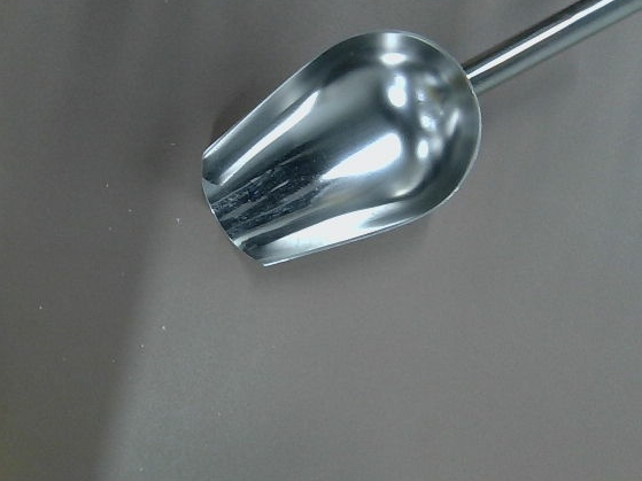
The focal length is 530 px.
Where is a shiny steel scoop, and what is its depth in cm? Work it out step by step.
Pixel: (349, 146)
Opposite edges: (382, 32), (473, 160)
Apparent span = √((473 - 382)² + (160 - 32)²) = 157 px
Physical span ≈ 7.7 cm
Depth = focal length · physical span / apparent span = 530 · 7.7 / 157 = 26.0 cm
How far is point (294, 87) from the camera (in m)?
0.270
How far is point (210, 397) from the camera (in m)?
0.311
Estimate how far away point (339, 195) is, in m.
0.284
